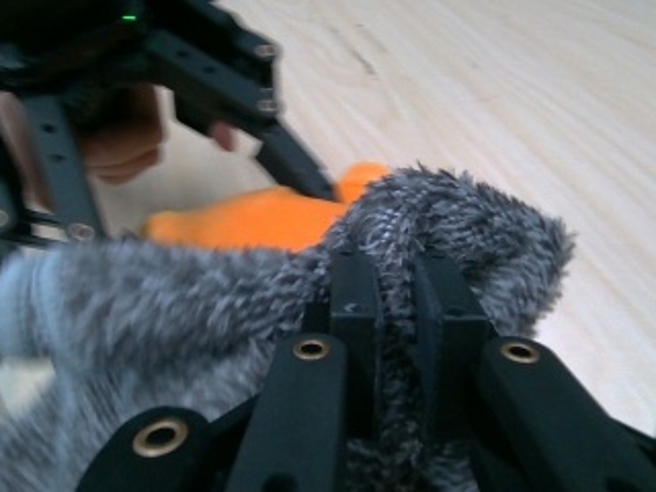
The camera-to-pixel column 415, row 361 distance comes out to 0.087 metres.
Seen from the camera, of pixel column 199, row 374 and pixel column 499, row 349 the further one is pixel column 199, row 374.
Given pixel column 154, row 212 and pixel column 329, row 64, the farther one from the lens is pixel column 329, row 64.
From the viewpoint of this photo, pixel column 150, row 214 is 0.271 metres away.
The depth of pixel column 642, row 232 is 0.242 metres.
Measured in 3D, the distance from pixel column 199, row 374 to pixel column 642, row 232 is 0.255 metres.
